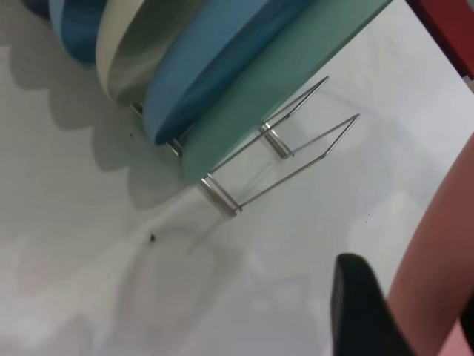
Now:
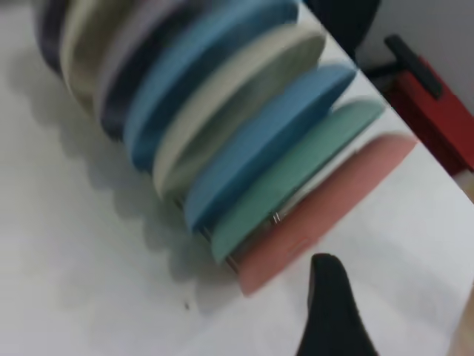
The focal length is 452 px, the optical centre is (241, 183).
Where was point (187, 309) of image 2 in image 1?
[157, 243]
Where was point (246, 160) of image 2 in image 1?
[222, 39]
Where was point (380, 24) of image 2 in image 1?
out of view
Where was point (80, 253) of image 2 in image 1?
[8, 178]
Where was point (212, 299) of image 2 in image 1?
[188, 229]
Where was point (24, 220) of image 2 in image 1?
out of view
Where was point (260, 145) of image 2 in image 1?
[242, 14]
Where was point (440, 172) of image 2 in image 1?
[454, 71]
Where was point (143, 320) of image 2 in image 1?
[100, 259]
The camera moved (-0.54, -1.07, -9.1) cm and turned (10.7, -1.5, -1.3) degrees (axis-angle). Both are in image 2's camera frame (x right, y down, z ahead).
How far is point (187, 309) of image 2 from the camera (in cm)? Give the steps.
Same point in image 1: (157, 243)
Lens distortion: small
Corrected for the turn = (157, 243) rotated by (-10.7, 1.5, 1.3) degrees = (163, 330)
Shift in x = 163 − 187 = -24 px
Pixels from centre = 163 − 241 = -78 px
Depth = (focal length × move right − pixels from centre × move ahead) ÷ shift = (452 × (-0.54) − (-78) × (-9.1)) ÷ (-24) = (-244.08 − 709.8) ÷ (-24) = -953.88 ÷ (-24) = 39.7 cm
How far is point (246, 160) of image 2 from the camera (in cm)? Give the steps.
Same point in image 1: (222, 39)
Lens distortion: small
Corrected for the turn = (222, 39) rotated by (-10.7, 1.5, 1.3) degrees = (237, 128)
Shift in y = 128 − 160 = -32 px
Pixels from centre = 128 − 183 = -55 px
Depth = (focal length × move down − pixels from centre × move ahead) ÷ shift = (452 × (-1.07) − (-55) × (-9.1)) ÷ (-32) = (-483.64 − 500.5) ÷ (-32) = -984.14 ÷ (-32) = 30.8 cm
